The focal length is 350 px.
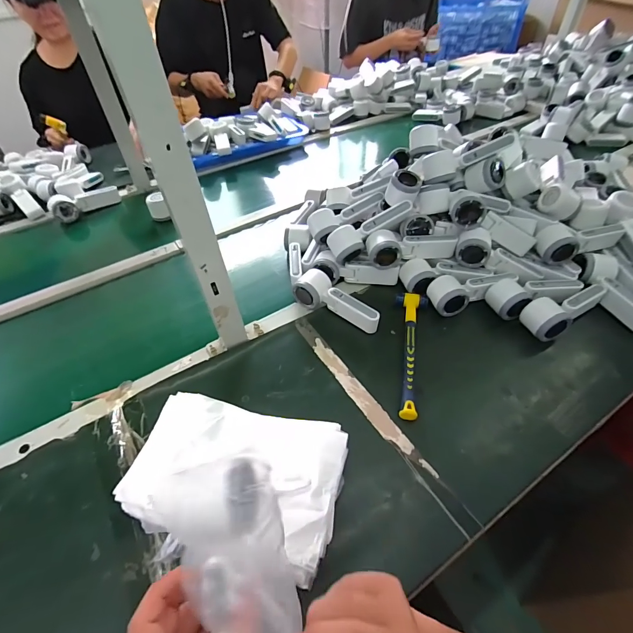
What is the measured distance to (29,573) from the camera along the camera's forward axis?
39.5cm

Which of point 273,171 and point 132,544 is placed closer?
point 132,544

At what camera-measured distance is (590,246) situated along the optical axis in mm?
646

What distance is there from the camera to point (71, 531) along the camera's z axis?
42.7 cm

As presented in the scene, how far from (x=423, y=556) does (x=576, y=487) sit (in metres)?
0.891

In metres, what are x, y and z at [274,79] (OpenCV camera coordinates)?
(-0.164, -0.920, 1.363)

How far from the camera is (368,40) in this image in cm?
164.7

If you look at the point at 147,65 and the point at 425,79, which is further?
the point at 425,79

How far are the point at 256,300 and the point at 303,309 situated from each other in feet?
0.365

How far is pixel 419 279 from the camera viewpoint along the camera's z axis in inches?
25.13

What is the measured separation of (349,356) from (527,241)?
39.3 centimetres

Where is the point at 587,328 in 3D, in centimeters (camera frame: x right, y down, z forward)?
(45.7, 1.9, 59.2)

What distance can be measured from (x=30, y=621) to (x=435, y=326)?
64.8cm

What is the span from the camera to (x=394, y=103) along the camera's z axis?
1.314 metres

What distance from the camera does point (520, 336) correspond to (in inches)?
24.00

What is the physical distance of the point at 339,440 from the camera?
0.441 metres

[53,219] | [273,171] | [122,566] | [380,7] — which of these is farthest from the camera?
[380,7]

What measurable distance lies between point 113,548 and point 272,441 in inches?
8.66

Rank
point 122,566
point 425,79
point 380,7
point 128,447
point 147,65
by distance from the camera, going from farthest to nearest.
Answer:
point 380,7 > point 425,79 > point 128,447 > point 122,566 > point 147,65

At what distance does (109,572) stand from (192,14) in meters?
1.728

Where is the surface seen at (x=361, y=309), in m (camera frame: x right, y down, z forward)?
(0.077, -0.012, 0.598)

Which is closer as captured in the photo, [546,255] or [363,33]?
[546,255]

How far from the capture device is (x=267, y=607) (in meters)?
0.239
